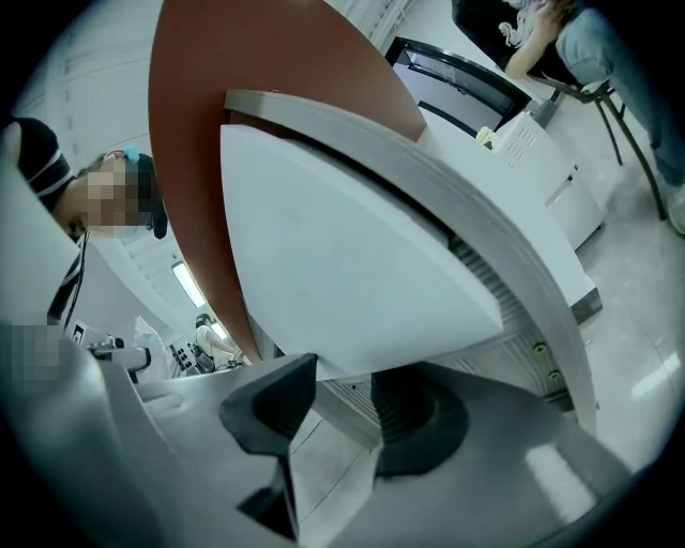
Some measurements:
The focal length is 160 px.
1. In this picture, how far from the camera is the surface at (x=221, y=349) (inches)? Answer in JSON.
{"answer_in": 52.7}
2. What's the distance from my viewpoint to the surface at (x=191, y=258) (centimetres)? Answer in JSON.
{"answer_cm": 11.1}
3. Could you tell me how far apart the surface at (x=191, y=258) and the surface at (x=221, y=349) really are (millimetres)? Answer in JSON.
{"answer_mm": 1852}
